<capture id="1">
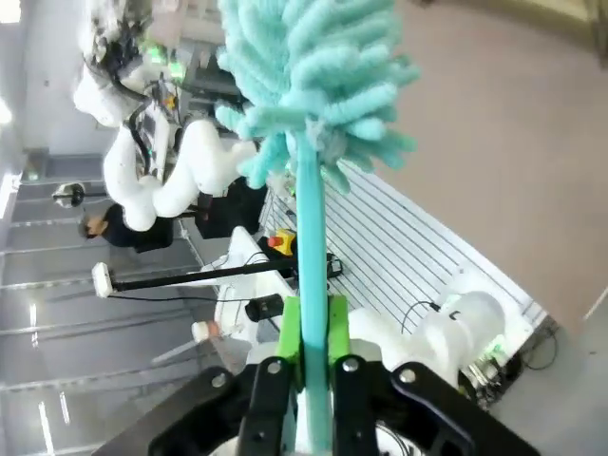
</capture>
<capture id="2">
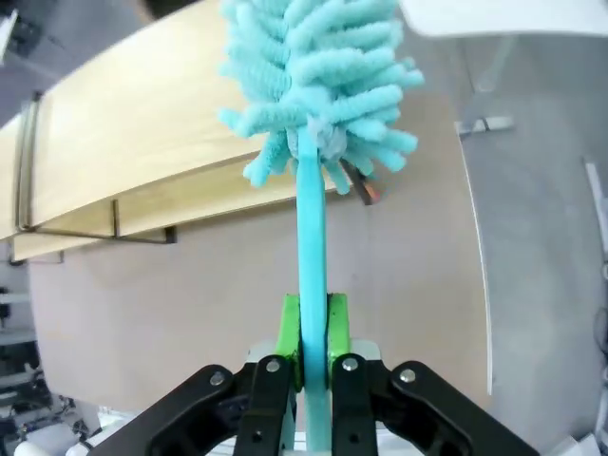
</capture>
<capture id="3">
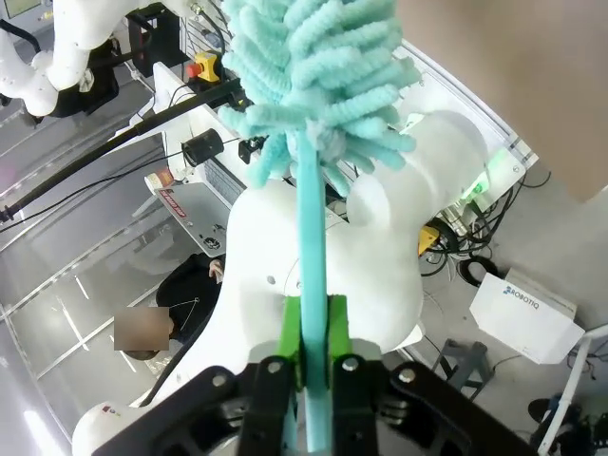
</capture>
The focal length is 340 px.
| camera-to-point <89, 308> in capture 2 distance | 0.74 metres |
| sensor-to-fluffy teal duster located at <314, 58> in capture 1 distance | 0.11 metres |
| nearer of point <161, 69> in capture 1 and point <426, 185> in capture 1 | point <426, 185> in capture 1 |
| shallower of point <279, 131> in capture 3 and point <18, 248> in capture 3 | point <279, 131> in capture 3 |
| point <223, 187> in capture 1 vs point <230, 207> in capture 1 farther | point <230, 207> in capture 1 |
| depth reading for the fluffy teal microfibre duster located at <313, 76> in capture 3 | 0.11 metres |
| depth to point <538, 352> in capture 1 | 1.15 metres |
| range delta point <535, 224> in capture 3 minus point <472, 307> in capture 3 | -0.28 metres |
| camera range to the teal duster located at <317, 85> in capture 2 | 0.11 metres |
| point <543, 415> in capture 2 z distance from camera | 1.12 metres |
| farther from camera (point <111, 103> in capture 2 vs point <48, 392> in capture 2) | point <48, 392> in capture 2 |
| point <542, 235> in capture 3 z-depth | 1.17 metres |
